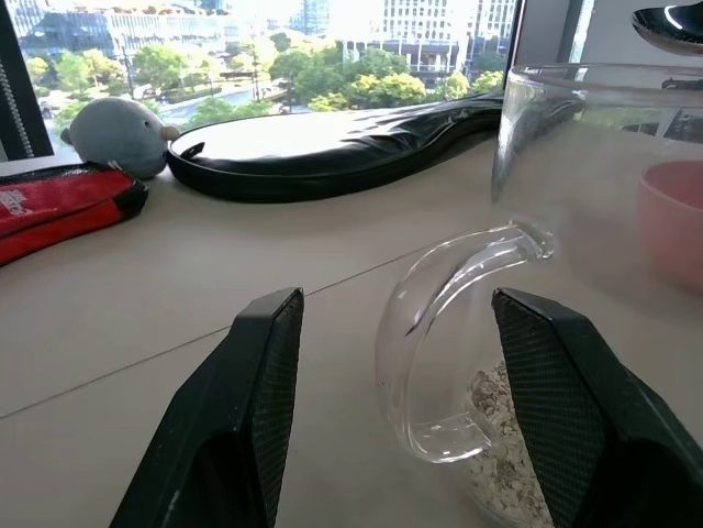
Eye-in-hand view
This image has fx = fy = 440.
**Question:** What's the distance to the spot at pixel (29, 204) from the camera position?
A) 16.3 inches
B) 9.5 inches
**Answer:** B

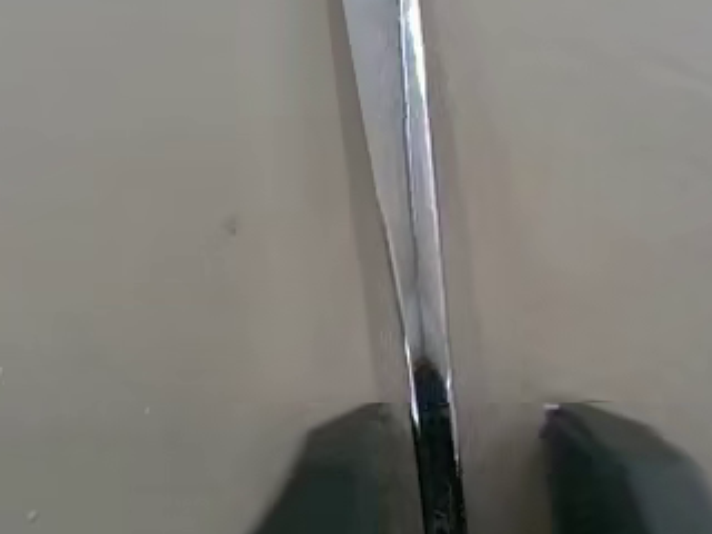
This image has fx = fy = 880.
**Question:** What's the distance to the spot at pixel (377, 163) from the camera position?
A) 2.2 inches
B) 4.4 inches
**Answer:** B

